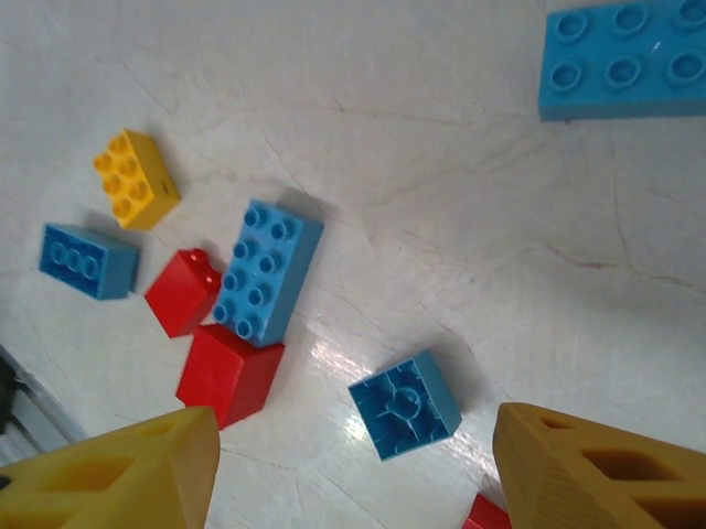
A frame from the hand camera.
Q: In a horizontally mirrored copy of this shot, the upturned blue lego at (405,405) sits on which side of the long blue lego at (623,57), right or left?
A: right
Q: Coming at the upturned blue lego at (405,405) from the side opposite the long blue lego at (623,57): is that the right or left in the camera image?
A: left
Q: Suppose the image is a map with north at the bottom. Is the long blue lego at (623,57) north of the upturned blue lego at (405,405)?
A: no
